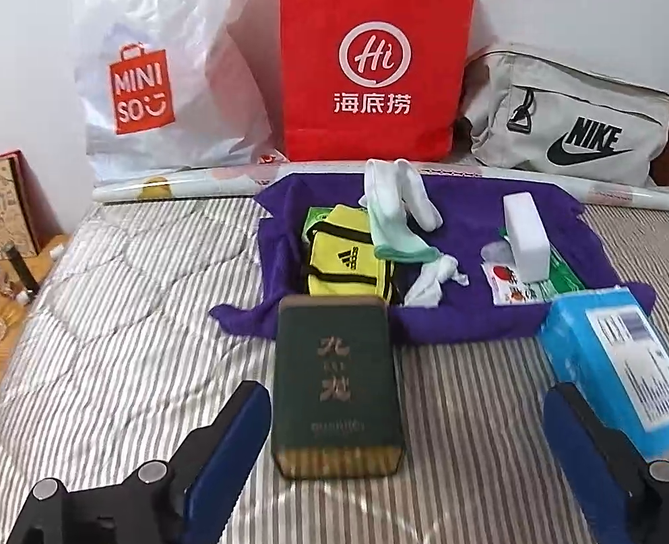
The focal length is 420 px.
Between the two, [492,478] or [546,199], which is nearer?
[492,478]

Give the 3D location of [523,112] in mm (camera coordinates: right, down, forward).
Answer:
(242, -214, 479)

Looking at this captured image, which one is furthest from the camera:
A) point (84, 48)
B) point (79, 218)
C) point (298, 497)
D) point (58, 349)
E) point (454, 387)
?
point (79, 218)

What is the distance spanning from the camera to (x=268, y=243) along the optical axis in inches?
15.08

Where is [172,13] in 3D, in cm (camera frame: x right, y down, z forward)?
(-19.2, -27.8, 36.6)

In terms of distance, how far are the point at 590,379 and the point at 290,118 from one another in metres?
0.454

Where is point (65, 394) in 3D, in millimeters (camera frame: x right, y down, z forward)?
(-250, 106, 307)

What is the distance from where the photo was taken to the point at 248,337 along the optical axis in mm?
355

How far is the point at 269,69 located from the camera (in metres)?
0.509

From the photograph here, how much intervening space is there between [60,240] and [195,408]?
650 mm

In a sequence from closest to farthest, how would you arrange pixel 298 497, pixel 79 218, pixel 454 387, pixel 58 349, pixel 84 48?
pixel 298 497 → pixel 454 387 → pixel 58 349 → pixel 84 48 → pixel 79 218

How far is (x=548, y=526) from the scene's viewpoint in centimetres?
22.4

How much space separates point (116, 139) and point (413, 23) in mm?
381

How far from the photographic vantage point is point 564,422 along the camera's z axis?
3.56 inches

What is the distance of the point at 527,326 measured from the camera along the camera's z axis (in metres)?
0.335

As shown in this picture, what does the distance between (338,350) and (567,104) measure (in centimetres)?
45.2

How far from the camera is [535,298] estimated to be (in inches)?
14.30

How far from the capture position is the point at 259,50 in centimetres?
48.9

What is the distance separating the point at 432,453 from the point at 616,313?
0.191 m

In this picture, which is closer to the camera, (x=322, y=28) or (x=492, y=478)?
(x=492, y=478)

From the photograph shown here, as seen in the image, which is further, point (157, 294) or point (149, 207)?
point (149, 207)

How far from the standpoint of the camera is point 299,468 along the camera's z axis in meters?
0.241

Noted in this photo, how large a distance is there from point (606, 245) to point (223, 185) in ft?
1.587
